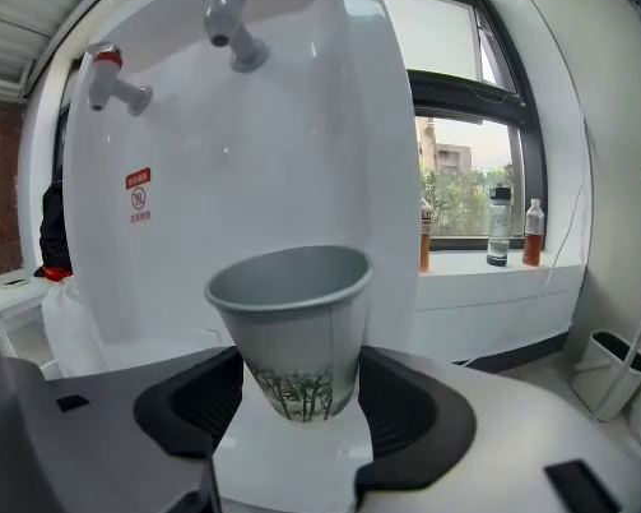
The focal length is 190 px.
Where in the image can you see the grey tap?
(231, 13)

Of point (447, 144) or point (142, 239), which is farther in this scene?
point (447, 144)

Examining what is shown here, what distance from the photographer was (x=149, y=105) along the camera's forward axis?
0.097m

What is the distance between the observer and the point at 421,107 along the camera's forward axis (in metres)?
0.661

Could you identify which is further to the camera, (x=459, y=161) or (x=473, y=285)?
(x=459, y=161)

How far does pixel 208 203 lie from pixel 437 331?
598 mm

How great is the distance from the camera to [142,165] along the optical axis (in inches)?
4.24

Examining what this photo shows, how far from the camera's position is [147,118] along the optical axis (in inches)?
3.93

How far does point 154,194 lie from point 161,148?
0.120ft

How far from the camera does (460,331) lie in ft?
1.560

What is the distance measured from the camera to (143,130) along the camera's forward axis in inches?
4.02

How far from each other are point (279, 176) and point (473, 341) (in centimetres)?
67.8

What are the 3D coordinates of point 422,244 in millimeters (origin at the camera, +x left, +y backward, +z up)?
(-273, -489, 32)

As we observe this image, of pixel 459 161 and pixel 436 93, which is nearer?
pixel 436 93

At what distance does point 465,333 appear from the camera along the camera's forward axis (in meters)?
0.476

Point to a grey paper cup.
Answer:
[296,331]

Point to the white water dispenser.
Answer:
(277,121)

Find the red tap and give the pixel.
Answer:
(108, 78)

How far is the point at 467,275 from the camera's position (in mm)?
450

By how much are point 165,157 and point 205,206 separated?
0.178ft

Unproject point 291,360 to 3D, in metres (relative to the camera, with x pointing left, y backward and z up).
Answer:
(0.010, -0.061, -0.036)
